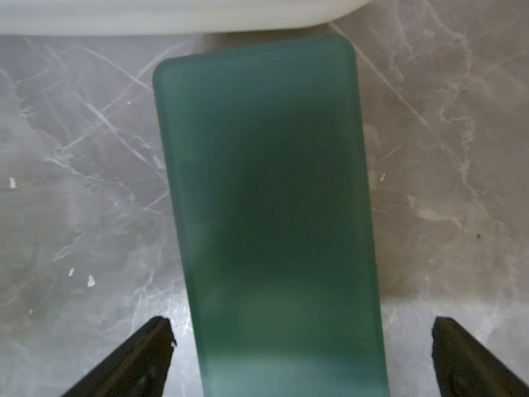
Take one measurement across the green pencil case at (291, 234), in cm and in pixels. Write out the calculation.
Actual span ≈ 6.9 cm
Opposite edges: (179, 246), (372, 226)
Apparent span = √((372 − 179)² + (246 − 226)²) = 194 px
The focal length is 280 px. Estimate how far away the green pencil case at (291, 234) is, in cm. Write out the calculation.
Distance from the camera = focal length × actual span / apparent span = 280 × 6.9 / 194 = 10.0 cm
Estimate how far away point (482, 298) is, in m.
0.128
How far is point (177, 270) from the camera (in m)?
0.129
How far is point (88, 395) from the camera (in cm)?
6.5
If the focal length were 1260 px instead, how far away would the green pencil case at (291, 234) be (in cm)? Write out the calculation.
Distance from the camera = focal length × actual span / apparent span = 1260 × 6.9 / 194 = 44.8 cm
